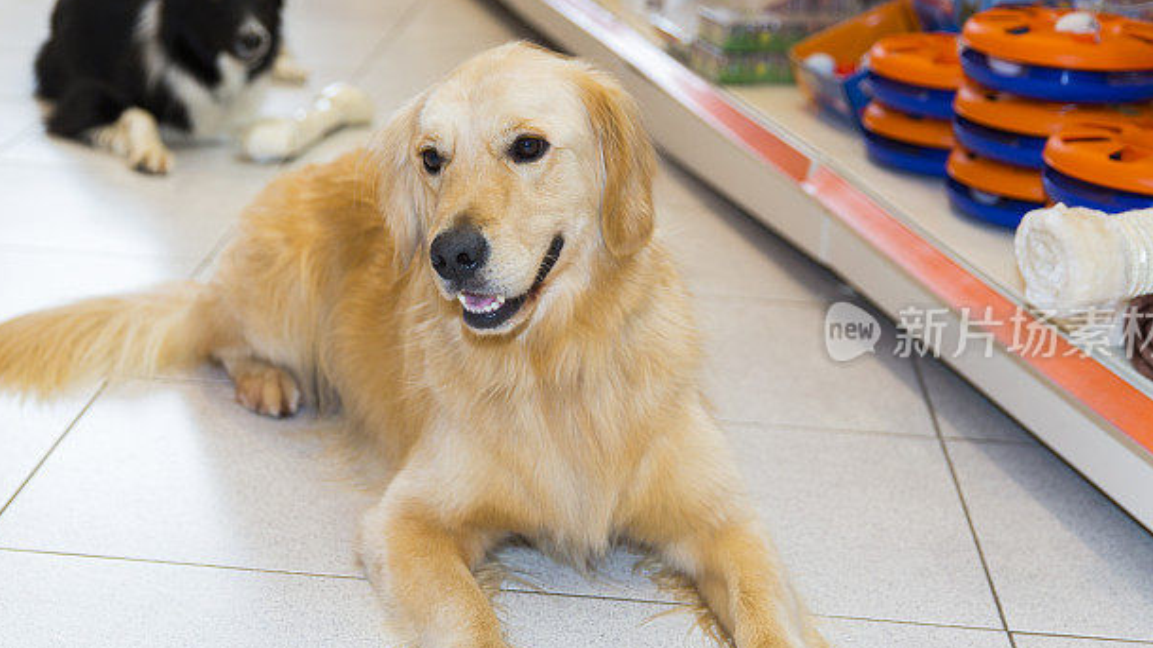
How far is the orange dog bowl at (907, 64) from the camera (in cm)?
302.3
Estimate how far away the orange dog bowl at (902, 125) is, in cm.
302.7
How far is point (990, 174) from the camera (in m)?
2.705
